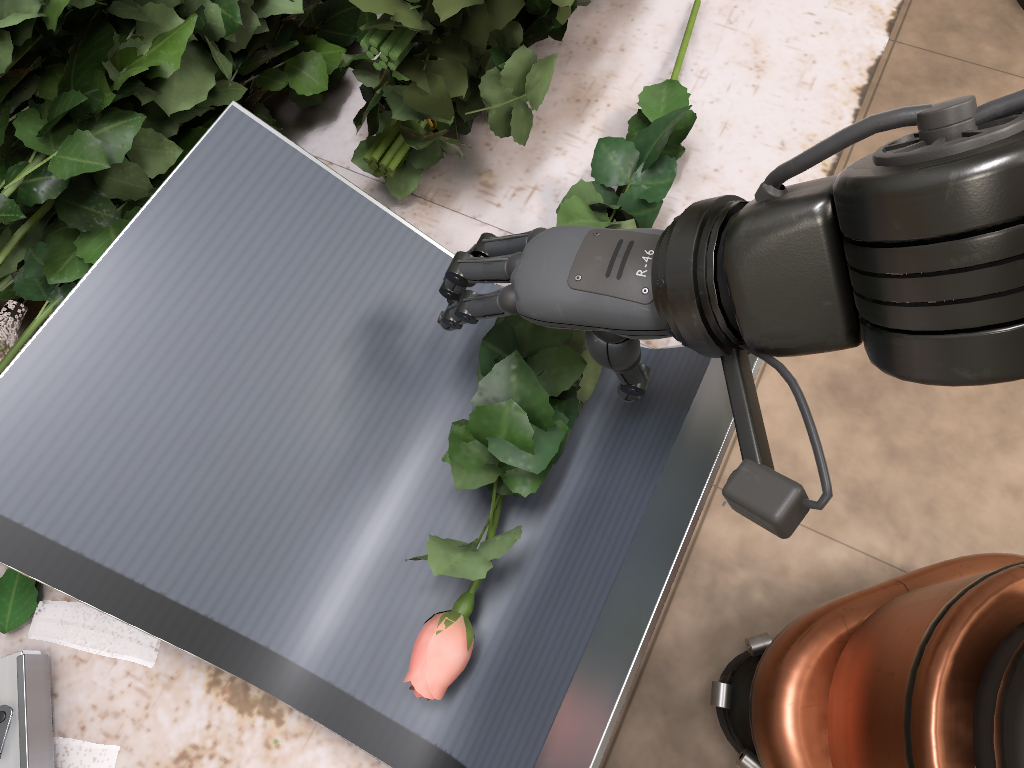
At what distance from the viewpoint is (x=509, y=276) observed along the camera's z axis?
33.0cm

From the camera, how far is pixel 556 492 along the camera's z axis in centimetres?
42.3

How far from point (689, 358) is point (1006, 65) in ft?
5.576

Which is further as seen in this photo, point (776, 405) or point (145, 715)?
point (776, 405)

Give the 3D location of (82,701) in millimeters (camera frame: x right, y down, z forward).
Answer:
(-252, 187, 401)

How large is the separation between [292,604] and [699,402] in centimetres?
26.3

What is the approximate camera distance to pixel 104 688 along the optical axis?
0.403m

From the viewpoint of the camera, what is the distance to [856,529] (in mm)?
1177

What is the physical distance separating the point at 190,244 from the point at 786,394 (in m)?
1.126

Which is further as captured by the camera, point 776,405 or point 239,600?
point 776,405

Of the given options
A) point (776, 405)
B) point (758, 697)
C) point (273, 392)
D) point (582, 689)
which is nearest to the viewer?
point (582, 689)

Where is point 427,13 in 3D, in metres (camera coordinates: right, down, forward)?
(-0.047, -0.206, 0.379)

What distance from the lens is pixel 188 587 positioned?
0.382 metres

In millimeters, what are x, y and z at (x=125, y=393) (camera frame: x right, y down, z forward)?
(-219, 5, 387)

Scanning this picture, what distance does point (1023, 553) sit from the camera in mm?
1148

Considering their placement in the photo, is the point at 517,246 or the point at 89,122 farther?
the point at 89,122

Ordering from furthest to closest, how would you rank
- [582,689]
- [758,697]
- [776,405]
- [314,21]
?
[776,405] → [758,697] → [314,21] → [582,689]

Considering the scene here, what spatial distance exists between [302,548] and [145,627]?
89 mm

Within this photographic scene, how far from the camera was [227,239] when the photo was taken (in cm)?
42.1

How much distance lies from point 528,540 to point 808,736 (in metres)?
0.640

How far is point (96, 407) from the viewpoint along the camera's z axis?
380 millimetres

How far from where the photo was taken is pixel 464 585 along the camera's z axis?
0.404m

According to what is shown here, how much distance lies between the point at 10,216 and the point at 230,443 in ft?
0.567
